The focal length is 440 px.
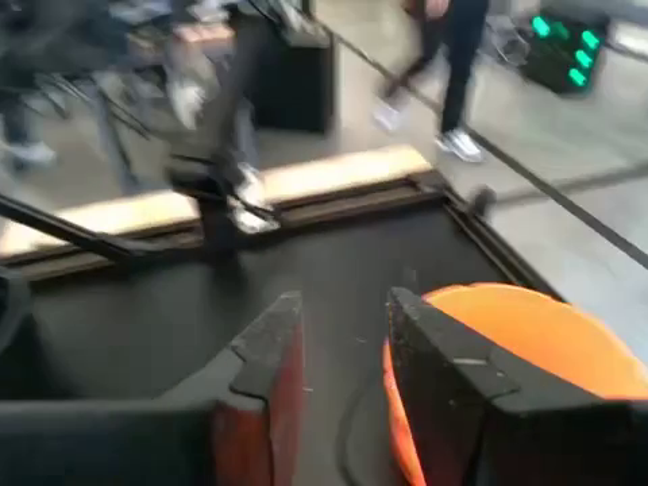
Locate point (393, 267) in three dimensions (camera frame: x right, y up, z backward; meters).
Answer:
(0.093, -0.034, -0.602)

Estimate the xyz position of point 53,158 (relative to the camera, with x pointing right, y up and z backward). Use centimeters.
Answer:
(-158.4, 49.4, -246.5)

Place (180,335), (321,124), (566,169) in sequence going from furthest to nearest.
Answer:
(321,124) > (566,169) > (180,335)

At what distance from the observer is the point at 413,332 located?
0.087m

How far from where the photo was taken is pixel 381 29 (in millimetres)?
4321

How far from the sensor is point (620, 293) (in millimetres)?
1665

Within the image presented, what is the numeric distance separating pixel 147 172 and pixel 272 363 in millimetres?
2262

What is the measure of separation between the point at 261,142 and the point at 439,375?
2.631 meters

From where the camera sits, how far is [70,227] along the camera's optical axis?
0.562 metres

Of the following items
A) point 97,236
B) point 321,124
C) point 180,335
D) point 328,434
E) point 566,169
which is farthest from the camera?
point 321,124

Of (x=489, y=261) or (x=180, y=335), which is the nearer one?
(x=180, y=335)

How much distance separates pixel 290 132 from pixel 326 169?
1.996m

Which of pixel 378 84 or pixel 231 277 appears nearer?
pixel 231 277

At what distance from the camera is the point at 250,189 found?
658 mm

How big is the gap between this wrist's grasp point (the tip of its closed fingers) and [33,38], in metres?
0.331

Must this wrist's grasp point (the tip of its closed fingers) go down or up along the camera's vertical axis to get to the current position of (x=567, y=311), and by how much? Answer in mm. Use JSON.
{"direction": "down", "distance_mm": 37}

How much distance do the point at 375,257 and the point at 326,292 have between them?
97mm

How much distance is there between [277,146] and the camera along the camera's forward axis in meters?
2.574

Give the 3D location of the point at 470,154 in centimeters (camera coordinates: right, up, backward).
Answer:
(78.9, 47.9, -240.9)

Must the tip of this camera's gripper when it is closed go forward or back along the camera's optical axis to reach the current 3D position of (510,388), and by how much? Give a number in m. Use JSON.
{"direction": "back", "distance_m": 0.046}

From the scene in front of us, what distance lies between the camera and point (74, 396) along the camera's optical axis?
0.458 metres

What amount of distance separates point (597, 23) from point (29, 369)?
348.9cm

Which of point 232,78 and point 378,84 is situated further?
point 378,84

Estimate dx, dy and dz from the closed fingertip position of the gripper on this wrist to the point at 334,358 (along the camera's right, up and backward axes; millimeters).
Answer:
(6, -111, -382)

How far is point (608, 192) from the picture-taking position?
2.167 metres

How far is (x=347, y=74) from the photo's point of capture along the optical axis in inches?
135.02

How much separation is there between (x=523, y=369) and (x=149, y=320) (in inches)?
21.10
